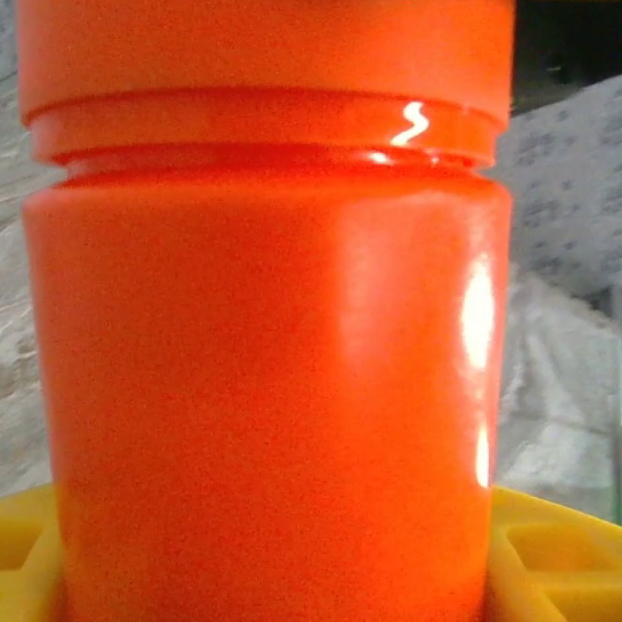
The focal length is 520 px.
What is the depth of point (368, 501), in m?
0.050
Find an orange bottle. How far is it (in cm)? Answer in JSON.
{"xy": [267, 252], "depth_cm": 4.5}
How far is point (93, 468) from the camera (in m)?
0.053
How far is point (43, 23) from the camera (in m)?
0.049
